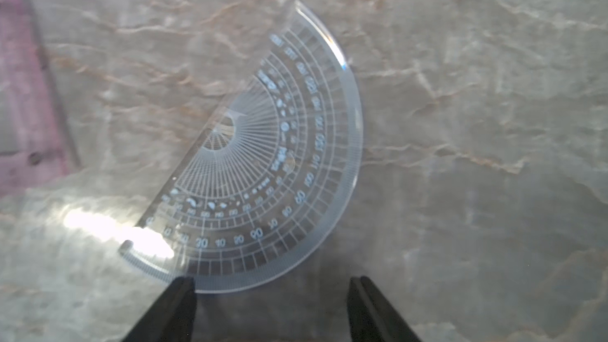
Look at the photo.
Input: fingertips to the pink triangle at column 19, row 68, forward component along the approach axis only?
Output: roughly 3.3 centimeters
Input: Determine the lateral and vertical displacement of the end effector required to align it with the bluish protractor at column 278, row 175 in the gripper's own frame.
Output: right 0.3 centimeters and up 3.2 centimeters
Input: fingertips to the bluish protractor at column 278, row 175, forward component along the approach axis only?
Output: roughly 2.2 centimeters
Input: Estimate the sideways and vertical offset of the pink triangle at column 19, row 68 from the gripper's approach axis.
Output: left 8.8 centimeters and up 6.5 centimeters
